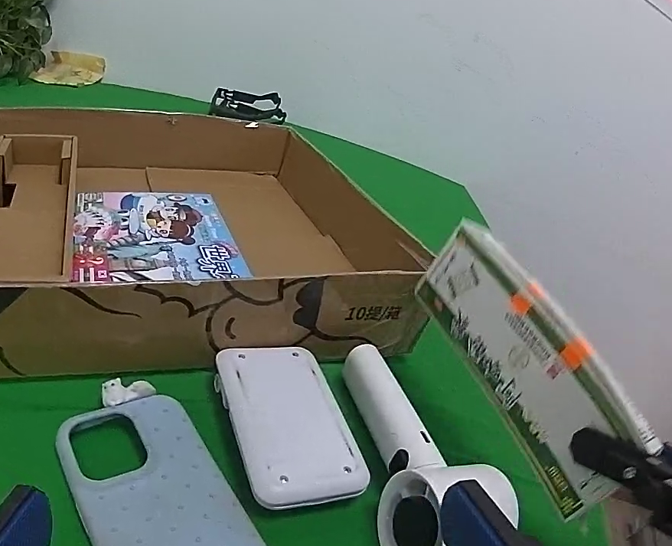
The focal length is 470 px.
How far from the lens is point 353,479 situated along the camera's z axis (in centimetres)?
22.5

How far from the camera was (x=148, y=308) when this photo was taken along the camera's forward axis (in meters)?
0.238

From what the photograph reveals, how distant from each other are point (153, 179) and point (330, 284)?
315mm

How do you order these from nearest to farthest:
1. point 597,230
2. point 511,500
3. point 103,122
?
point 511,500 < point 103,122 < point 597,230

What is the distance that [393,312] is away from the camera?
13.05 inches

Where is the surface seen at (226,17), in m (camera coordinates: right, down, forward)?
(-0.215, -0.586, 0.935)

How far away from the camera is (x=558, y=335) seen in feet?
0.754

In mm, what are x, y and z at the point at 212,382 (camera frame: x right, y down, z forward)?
(-76, 68, 279)

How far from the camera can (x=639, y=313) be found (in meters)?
1.154

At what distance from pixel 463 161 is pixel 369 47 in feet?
1.069

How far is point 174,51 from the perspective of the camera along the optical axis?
3.203 ft

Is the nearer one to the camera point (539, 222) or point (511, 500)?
point (511, 500)

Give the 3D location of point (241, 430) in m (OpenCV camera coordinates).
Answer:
(-0.048, 0.081, 0.229)

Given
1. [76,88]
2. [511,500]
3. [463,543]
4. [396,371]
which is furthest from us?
[76,88]

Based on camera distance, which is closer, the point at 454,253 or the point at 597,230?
the point at 454,253

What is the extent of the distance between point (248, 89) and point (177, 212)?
2.447ft

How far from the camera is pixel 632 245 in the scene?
107.4 cm

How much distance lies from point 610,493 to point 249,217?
1.342ft

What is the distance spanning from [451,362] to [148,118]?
1.377ft

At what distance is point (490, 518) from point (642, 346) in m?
1.442

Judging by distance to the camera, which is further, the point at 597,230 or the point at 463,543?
the point at 597,230

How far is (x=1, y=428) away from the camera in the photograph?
0.636 ft

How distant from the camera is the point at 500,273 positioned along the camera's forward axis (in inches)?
10.34
